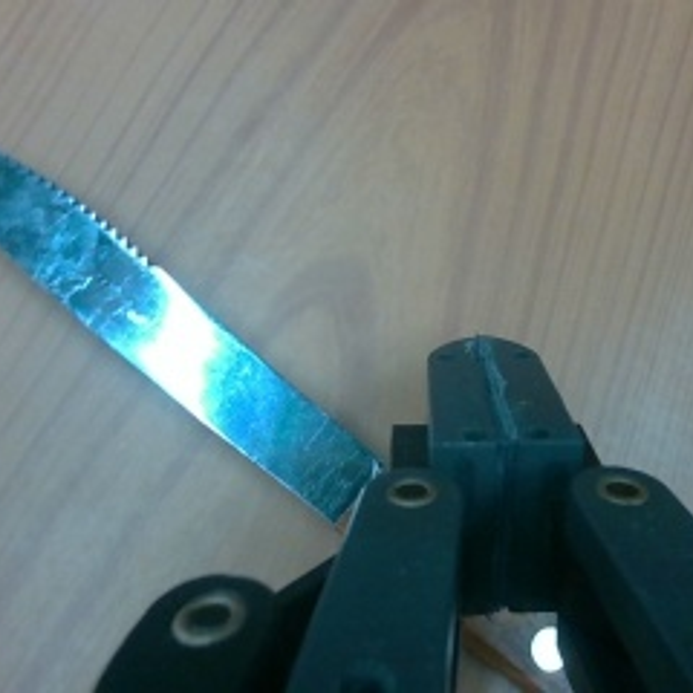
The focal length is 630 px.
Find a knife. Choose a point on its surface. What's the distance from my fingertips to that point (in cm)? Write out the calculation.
Where the fingertips would meet: at (481, 388), depth ~ 11.4 cm
Knife: at (114, 290), depth ~ 11.3 cm
Forward = object depth - fingertip depth = 11.3 - 11.4 = -0.1 cm
Right of the fingertips ~ -6.6 cm
Down from the fingertips ~ -1.8 cm
Distance = sqrt(forward**2 + right**2 + down**2) = sqrt((-0.1)**2 + (-6.6)**2 + (-1.8)**2) = 6.8 cm
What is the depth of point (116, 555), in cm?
10.5
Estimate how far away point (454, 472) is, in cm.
7.5
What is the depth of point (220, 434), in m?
0.109
